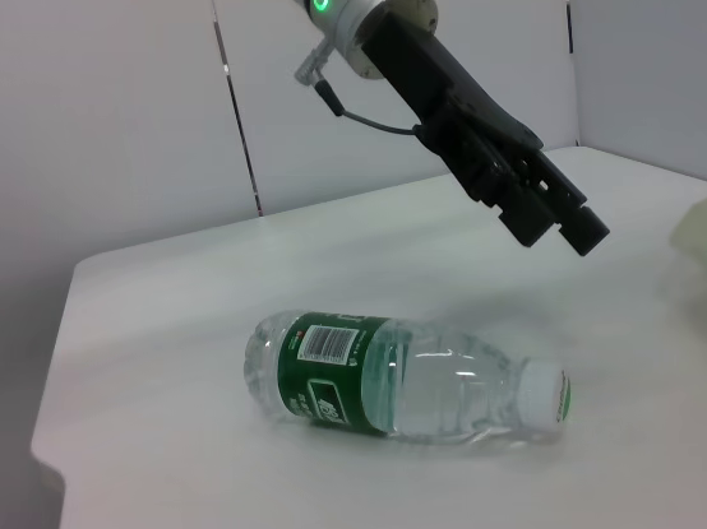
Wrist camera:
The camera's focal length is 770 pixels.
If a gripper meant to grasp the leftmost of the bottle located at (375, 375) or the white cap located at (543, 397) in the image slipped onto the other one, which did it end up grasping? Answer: the white cap
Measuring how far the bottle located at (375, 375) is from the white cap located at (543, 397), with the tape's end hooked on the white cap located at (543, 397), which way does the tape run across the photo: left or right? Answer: left
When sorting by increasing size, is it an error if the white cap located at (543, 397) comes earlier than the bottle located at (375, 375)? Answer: no
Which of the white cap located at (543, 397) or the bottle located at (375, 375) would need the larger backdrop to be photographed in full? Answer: the bottle
